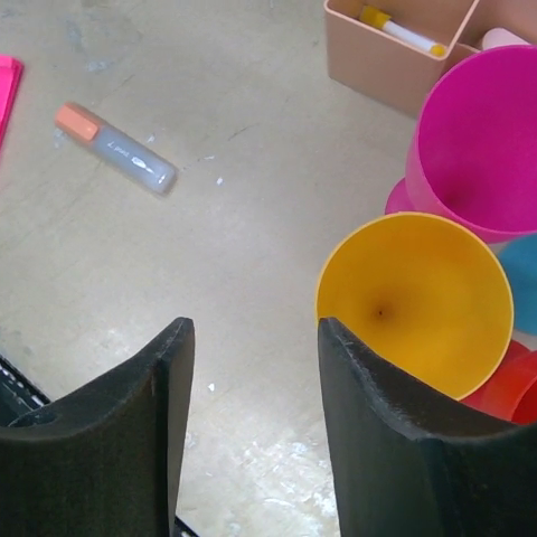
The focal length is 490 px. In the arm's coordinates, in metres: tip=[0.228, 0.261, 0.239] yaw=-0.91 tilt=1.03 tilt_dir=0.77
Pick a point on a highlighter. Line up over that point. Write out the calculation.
Highlighter: at (144, 167)
Going straight down, the gripper lands at: (312, 333)
Error right in the image: about -0.132 m
Error up in the image: about 0.133 m
Image right, in the arm's axes = (cos(yaw), sin(yaw)) = (cos(-0.91), sin(-0.91)) = (0.614, -0.790)
Image up, in the arm's axes = (-sin(yaw), cos(yaw)) = (0.790, 0.614)
Move = error right * image right + error up * image up = -0.132 * (0.614, -0.790) + 0.133 * (0.790, 0.614) = (0.024, 0.186) m
New position = tip + move = (0.228, 0.261) + (0.024, 0.186) = (0.252, 0.447) m
Distance to move = sqrt(0.024^2 + 0.186^2) = 0.188 m
Lined up already (within 0.02 m)? 0.188 >= 0.02, so no
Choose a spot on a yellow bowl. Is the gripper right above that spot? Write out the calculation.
Yellow bowl: at (414, 290)
Going straight down, the gripper lands at: (312, 333)
Error right in the image: about 0.066 m
Error up in the image: about 0.023 m
Image right, in the arm's axes = (cos(yaw), sin(yaw)) = (cos(-0.91), sin(-0.91)) = (0.614, -0.790)
Image up, in the arm's axes = (-sin(yaw), cos(yaw)) = (0.790, 0.614)
Move = error right * image right + error up * image up = 0.066 * (0.614, -0.790) + 0.023 * (0.790, 0.614) = (0.059, -0.038) m
New position = tip + move = (0.228, 0.261) + (0.059, -0.038) = (0.287, 0.223) m
Distance to move = sqrt(0.059^2 + (-0.038)^2) = 0.070 m
Lined up (within 0.02 m)? 0.070 >= 0.02, so no
